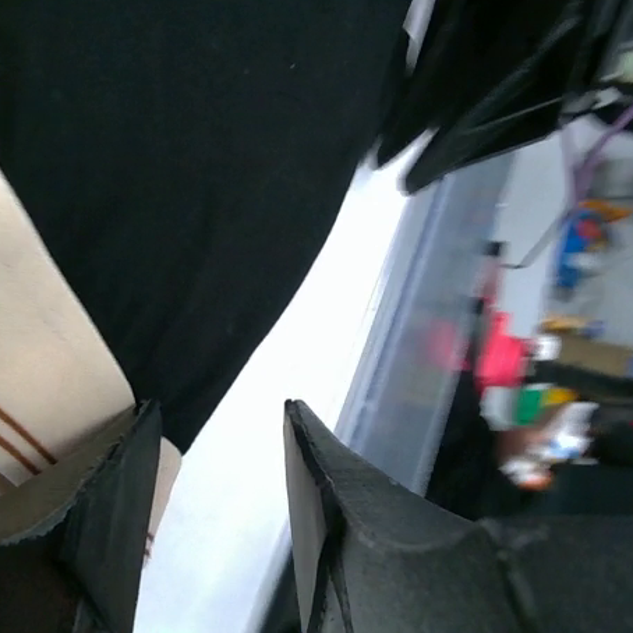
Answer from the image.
[request] What forward advance puts the fingertips level with the black cloth at (180, 128) (millimetres)? Answer in a sentence.
[reply] It's 49 millimetres.
[request] Q: lateral offset of the black cloth at (180, 128) from the end effector's fingertips. (in millimetres) Answer in a sentence.
[reply] It's 10 millimetres left.
